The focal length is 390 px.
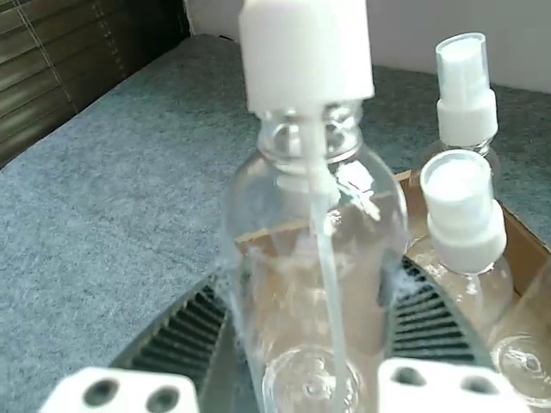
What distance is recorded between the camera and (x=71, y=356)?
25.3 cm

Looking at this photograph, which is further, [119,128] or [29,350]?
[119,128]

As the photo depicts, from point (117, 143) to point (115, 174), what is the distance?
5.3 cm

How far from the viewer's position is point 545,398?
198 millimetres

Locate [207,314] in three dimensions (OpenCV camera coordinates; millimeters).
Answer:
(-18, 30, 105)

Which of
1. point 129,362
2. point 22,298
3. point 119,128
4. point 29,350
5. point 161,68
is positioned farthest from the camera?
point 161,68

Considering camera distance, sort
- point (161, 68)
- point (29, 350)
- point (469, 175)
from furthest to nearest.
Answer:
point (161, 68) → point (29, 350) → point (469, 175)

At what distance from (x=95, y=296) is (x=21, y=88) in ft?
0.947

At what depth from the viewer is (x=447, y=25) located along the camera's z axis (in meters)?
0.367

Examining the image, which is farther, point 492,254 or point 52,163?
point 52,163

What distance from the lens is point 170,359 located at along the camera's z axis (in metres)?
0.089

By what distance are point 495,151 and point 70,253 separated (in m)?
0.363

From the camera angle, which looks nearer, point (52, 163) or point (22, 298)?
point (22, 298)

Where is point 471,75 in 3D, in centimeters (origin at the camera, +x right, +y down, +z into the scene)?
(8.1, -5.4, 16.2)

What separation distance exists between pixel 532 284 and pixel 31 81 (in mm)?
508

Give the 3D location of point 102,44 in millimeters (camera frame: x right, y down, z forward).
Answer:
(-217, -202, 490)

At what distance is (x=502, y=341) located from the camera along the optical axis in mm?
222

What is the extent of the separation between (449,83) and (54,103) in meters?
0.457

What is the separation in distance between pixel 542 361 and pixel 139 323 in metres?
0.244

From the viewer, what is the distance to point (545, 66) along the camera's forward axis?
0.345m

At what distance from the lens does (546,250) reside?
21.1cm

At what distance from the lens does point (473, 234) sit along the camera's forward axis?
119 millimetres

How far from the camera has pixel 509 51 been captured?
13.91 inches
